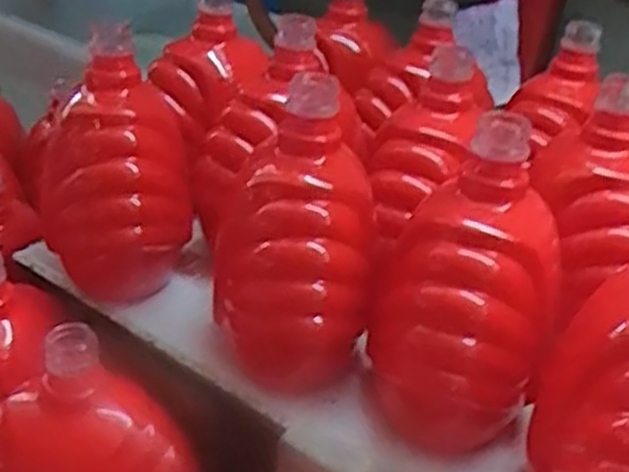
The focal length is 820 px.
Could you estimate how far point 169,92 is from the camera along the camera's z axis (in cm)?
62.7

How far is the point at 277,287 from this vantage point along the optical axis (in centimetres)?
42.8

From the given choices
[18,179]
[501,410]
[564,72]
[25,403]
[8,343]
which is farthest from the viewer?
[18,179]

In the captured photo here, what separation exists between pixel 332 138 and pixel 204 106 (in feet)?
0.71

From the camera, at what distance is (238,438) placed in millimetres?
484

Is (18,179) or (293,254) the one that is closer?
(293,254)

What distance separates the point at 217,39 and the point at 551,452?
0.38m

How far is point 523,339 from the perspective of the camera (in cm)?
39.7

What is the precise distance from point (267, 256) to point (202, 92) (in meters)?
0.24

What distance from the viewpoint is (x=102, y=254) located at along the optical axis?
502 mm

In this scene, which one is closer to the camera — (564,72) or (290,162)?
(290,162)

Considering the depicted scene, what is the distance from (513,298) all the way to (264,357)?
0.14m

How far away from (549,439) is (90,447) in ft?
0.80

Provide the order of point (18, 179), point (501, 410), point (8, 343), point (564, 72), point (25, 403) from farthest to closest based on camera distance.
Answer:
point (18, 179)
point (564, 72)
point (8, 343)
point (25, 403)
point (501, 410)

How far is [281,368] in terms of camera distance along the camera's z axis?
1.476ft

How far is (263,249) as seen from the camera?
1.412 feet

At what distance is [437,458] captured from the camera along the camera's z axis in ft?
1.38

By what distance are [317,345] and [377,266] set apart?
54 millimetres

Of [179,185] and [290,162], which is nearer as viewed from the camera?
[290,162]

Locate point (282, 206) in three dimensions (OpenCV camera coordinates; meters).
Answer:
(-0.017, -0.015, 0.427)

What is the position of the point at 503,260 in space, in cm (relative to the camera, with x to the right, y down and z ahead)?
(9.0, 1.2, 39.1)

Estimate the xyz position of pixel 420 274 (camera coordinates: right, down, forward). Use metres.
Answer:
(0.053, 0.019, 0.407)

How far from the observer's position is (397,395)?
16.69 inches
